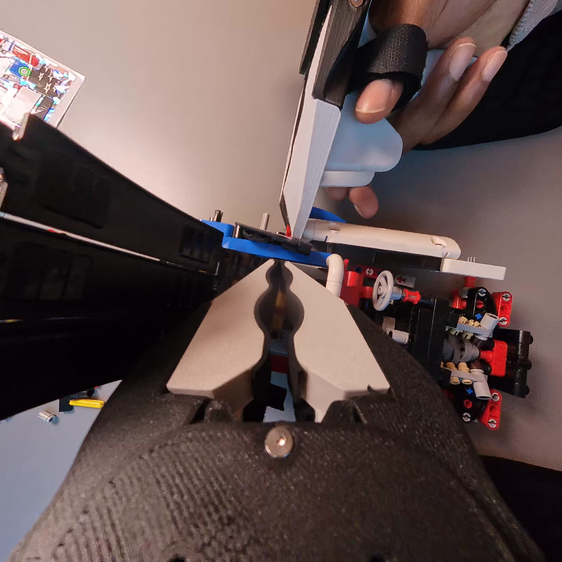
What is the distance between pixel 380,108 and pixel 527,88, measured point to point?
A. 9.9 cm
B. 17.4 cm
C. 5.6 cm
D. 3.2 cm
B. 17.4 cm
What is the distance between pixel 549,237 and pixel 257,364, measured point to point?
A. 18.4 cm
B. 36.4 cm
C. 13.1 cm
D. 25.9 cm
D. 25.9 cm
What is the distance between pixel 118,114 and pixel 490,205, measured point to point?
A. 140.5 cm
B. 67.4 cm
C. 32.3 cm
D. 293.2 cm
C. 32.3 cm
Which is closer to where the photo was taken from, pixel 309,169 or pixel 527,88?
A. pixel 527,88
B. pixel 309,169
B. pixel 309,169
